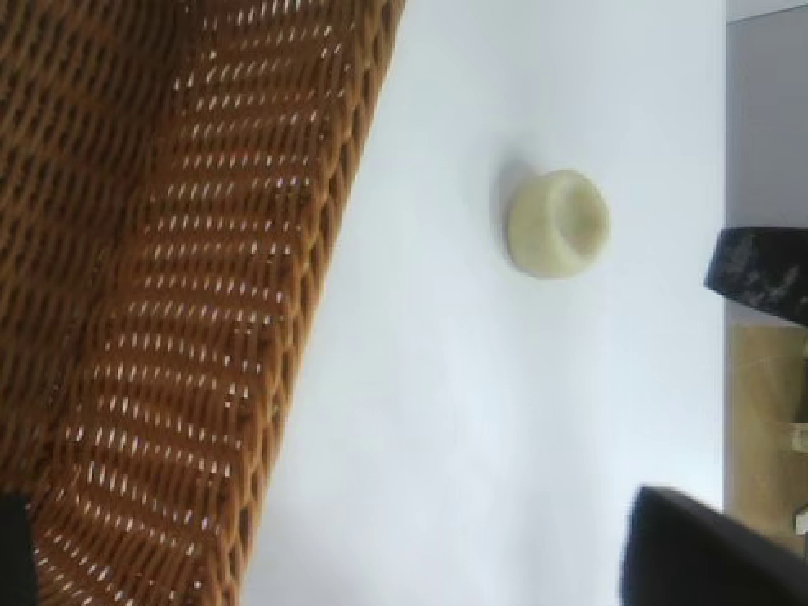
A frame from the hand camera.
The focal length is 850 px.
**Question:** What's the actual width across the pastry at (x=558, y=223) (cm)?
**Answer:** 6 centimetres

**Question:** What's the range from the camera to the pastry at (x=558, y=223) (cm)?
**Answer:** 46 centimetres

